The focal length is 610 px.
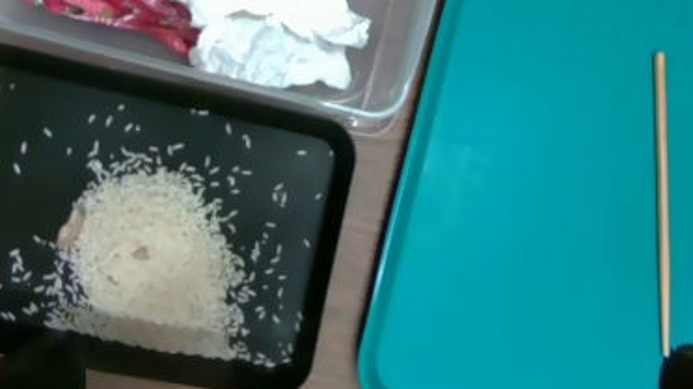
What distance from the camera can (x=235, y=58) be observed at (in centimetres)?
40.1

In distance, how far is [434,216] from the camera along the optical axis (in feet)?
1.490

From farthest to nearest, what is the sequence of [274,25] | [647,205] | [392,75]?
[647,205] → [392,75] → [274,25]

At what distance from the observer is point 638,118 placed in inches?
18.63

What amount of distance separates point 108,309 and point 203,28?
202 millimetres

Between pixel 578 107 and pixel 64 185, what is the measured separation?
15.13 inches

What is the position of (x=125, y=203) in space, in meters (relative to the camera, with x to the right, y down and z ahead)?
(-0.152, 0.006, 0.426)

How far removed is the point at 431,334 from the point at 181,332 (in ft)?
0.586

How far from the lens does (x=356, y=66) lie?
1.447 ft

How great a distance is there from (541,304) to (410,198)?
0.431ft

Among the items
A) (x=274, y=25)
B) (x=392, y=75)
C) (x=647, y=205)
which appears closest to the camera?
(x=274, y=25)

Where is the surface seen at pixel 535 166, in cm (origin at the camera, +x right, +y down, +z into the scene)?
(14.7, -2.2, 46.3)

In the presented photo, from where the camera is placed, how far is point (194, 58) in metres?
0.394

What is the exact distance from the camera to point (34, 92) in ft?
1.374

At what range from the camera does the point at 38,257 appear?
0.420 m

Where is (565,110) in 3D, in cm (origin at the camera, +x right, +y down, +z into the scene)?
(17.3, -6.6, 46.6)

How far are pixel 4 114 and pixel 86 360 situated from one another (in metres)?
0.176

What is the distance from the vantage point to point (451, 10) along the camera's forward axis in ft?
1.476

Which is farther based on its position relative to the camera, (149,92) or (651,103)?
(651,103)

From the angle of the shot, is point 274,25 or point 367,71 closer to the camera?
point 274,25

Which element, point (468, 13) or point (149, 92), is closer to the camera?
point (149, 92)

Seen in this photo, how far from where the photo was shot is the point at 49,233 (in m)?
0.421

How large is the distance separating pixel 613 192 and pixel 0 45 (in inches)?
17.85
